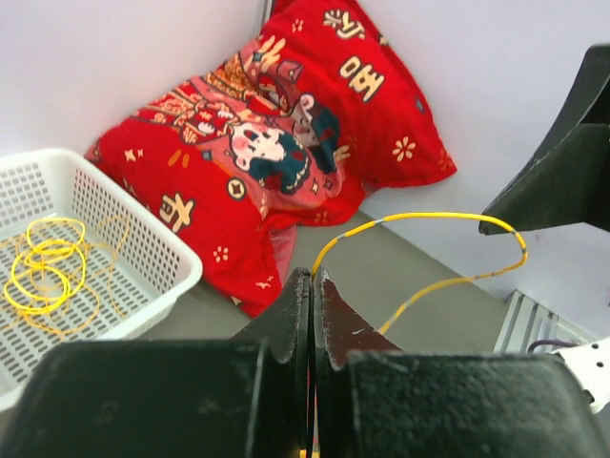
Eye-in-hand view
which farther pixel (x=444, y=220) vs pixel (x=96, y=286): Pixel (x=444, y=220)
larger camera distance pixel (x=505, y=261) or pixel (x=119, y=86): Pixel (x=505, y=261)
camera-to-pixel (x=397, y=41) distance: 688 mm
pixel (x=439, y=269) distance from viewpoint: 750 mm
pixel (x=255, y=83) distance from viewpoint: 701 mm
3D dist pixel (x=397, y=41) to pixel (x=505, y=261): 471 mm
